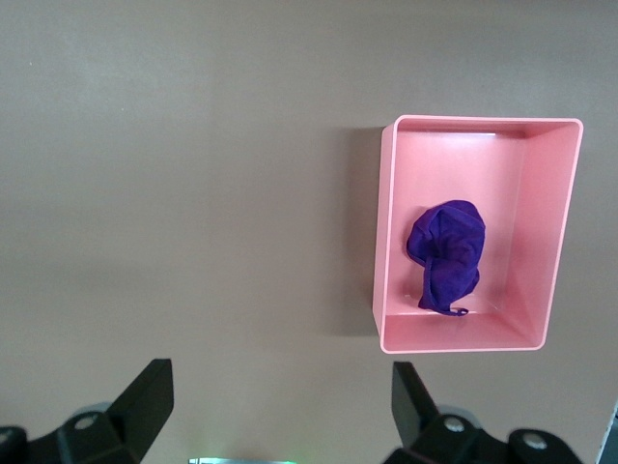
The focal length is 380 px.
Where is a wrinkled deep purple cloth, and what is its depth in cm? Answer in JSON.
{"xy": [447, 236], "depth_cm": 54.6}
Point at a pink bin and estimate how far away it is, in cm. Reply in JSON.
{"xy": [512, 166], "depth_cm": 57.0}
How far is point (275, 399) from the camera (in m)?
0.648
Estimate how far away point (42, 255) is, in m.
0.566
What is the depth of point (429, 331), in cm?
57.1
